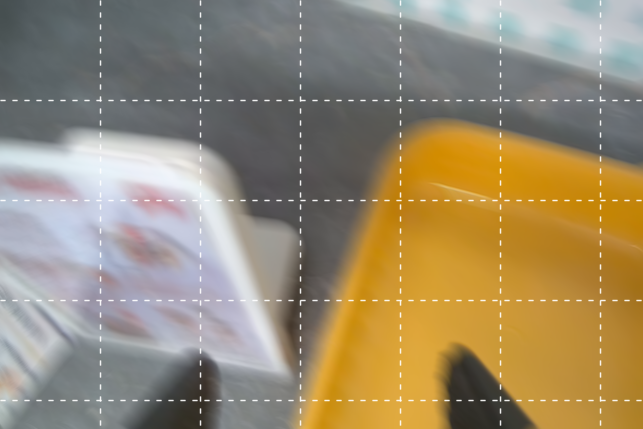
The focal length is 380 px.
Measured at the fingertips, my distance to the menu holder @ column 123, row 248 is 12.0 cm.
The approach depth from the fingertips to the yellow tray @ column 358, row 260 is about 13.3 cm.
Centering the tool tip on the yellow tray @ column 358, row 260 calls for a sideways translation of 1.8 cm to the right.
